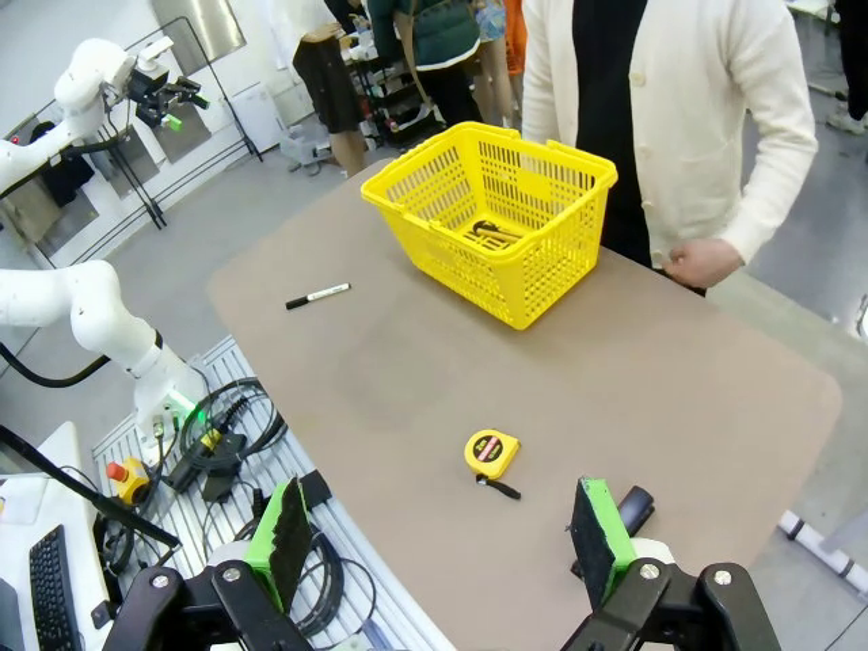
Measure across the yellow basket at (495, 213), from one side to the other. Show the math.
Real size ≈ 27.4 cm
Opposite edges: (443, 283), (529, 143)
Size in pixels = √((529 − 443)² + (283 − 143)²) = 164 px
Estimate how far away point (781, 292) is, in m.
1.677
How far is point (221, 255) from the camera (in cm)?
303.3
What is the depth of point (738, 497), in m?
0.484
